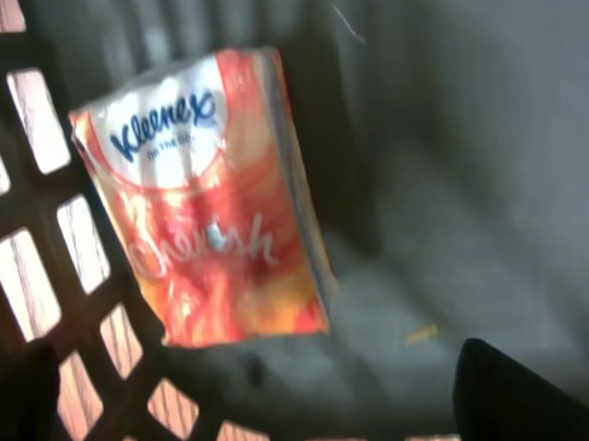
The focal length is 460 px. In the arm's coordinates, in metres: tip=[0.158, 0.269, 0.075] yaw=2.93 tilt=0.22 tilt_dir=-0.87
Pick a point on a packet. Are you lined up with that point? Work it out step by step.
Packet: at (185, 138)
Going straight down, the gripper lands at: (264, 297)
Error right in the image ≈ -0.019 m
Error up in the image ≈ 0.042 m
Image right, in the arm's axes = (cos(yaw), sin(yaw)) = (cos(2.93), sin(2.93)) = (-0.978, 0.210)
Image up, in the arm's axes = (-sin(yaw), cos(yaw)) = (-0.210, -0.978)
Move = error right * image right + error up * image up = -0.019 * (-0.978, 0.210) + 0.042 * (-0.210, -0.978) = (0.010, -0.045) m
New position = tip + move = (0.158, 0.269) + (0.010, -0.045) = (0.168, 0.224) m
Distance to move = sqrt(0.010^2 + (-0.045)^2) = 0.046 m
Lined up (within 0.02 m)? 0.046 >= 0.02, so no
